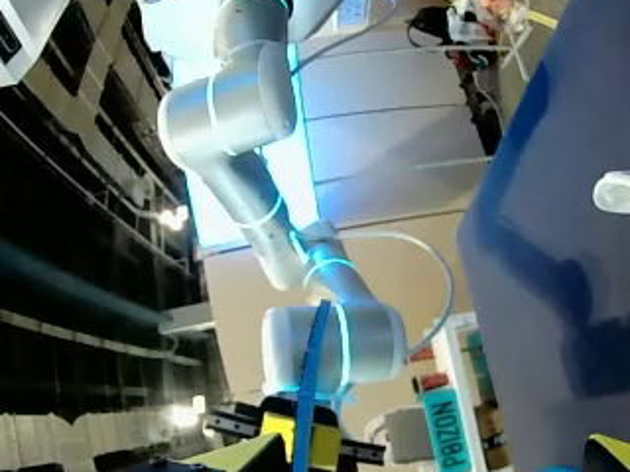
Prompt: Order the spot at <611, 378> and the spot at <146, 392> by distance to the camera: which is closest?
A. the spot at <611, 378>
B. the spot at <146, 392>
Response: A.

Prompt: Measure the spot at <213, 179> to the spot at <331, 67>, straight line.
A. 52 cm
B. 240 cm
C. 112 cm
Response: B.

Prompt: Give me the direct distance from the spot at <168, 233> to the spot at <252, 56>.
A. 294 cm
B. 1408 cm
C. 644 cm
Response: C.

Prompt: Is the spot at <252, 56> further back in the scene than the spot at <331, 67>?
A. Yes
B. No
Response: B.

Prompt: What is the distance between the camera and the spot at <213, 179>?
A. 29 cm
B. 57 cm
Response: B.

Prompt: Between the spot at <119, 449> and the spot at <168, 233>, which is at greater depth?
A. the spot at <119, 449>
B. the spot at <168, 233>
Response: B.

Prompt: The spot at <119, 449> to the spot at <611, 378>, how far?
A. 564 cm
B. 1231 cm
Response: A.

